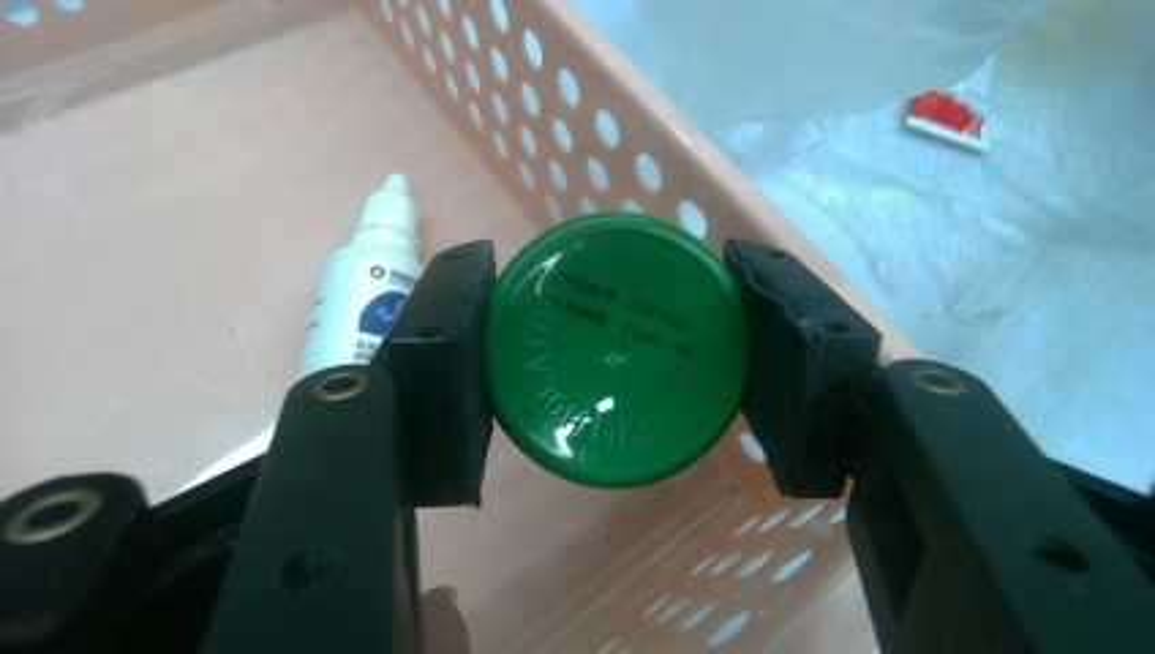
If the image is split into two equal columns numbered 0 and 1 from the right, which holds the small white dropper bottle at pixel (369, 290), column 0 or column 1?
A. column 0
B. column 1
B
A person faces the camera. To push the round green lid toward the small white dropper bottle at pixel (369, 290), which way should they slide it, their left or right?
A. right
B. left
A
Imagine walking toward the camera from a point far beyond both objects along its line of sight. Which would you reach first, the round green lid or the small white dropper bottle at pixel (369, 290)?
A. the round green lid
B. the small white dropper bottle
B
